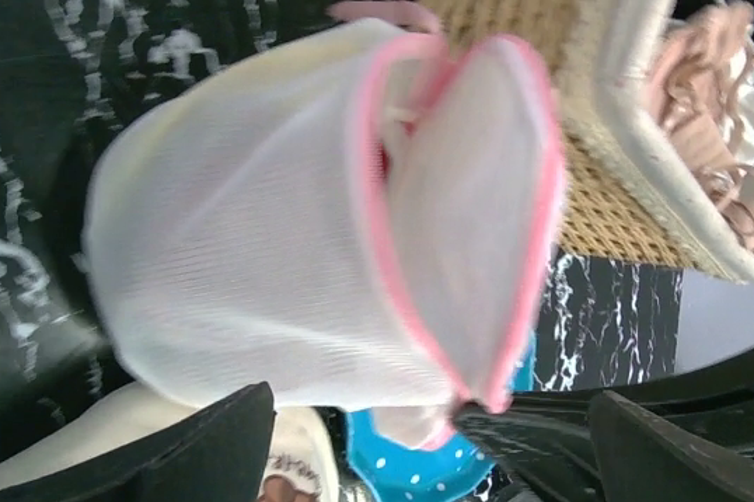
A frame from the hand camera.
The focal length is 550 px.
Find: distance between gripper tips and the wicker basket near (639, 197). In millimeters, please. Answer in a sentence.
Right now, the wicker basket is 219 mm from the gripper tips.
Should the hand be moved left or right to match up with the glossy blue dotted plate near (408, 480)? Answer in a sentence.
To grasp the glossy blue dotted plate, the jaws have to slide left.
How far is it, along the gripper's heading, from the fingertips to the glossy blue dotted plate? In millimeters, please. Answer in a sentence.
Counting only the direction the gripper points, the glossy blue dotted plate is ahead of the jaw tips by 106 mm.
